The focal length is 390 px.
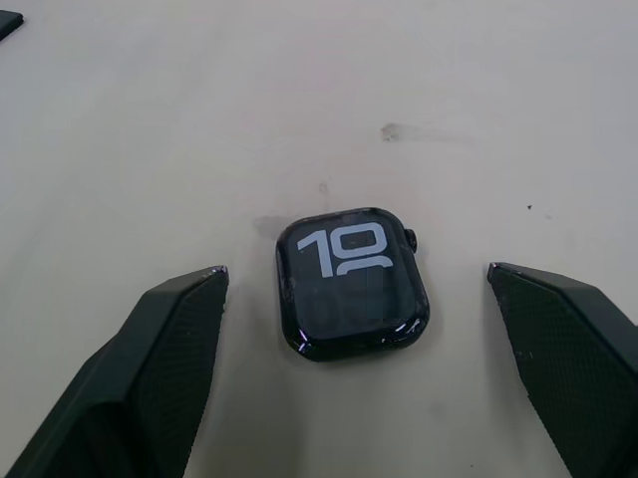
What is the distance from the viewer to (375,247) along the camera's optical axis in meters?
0.096

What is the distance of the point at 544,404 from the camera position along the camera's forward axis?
7.7cm

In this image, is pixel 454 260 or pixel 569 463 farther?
pixel 454 260

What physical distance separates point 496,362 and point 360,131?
3.30 inches

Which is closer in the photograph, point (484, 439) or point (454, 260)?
point (484, 439)

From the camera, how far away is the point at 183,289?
7.8 cm

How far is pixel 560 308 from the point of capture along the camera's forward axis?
71 mm

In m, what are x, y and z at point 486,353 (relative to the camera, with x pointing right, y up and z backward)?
(0.040, -0.027, -0.091)

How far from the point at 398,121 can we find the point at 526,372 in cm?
8.9

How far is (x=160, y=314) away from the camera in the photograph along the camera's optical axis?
0.225ft

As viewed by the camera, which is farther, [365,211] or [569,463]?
[365,211]

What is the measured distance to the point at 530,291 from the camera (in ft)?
0.266

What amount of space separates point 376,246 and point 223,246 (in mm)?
44

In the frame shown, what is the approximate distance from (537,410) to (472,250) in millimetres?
42

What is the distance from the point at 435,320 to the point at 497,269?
0.065 feet

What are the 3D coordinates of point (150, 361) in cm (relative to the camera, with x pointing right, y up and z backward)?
(-2.6, -1.9, -6.0)

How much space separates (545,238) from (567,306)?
4.4 cm

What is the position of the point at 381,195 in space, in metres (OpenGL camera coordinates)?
(0.019, 0.013, -0.119)

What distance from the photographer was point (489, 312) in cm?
9.7

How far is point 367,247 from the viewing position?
0.096 metres

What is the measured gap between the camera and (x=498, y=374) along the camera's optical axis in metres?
0.088
